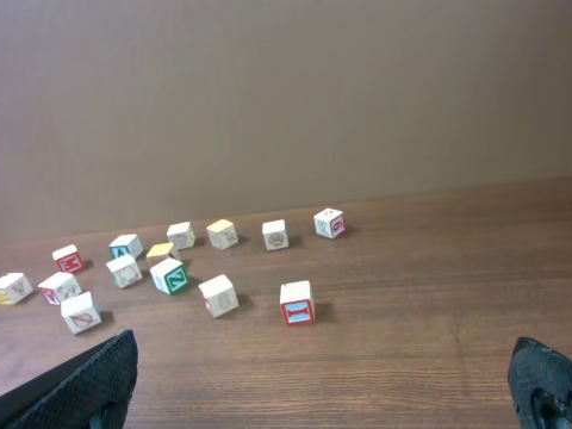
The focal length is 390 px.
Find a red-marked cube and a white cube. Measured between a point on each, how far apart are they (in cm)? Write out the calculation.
Red-marked cube: at (67, 256), depth ≈ 55.5 cm
White cube: at (221, 298), depth ≈ 41.1 cm
Difference in the image plane ≈ 26.3 cm
Depth difference = 55.5 - 41.1 = 14.4 cm
Distance = √(difference in the image plane² + depth difference²) = √(26.3² + 14.4²) = 30.0 cm
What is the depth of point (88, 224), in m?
0.691
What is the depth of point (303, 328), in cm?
37.8
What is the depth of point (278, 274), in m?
0.471
